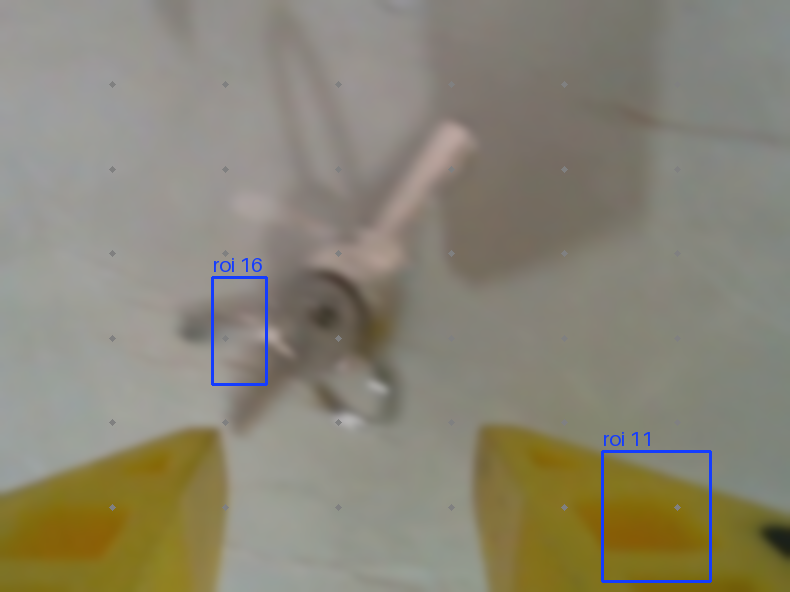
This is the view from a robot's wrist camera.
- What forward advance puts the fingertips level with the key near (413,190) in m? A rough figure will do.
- around 0.02 m
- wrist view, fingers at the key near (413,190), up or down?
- up
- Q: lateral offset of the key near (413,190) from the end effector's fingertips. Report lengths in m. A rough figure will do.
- right by 0.01 m
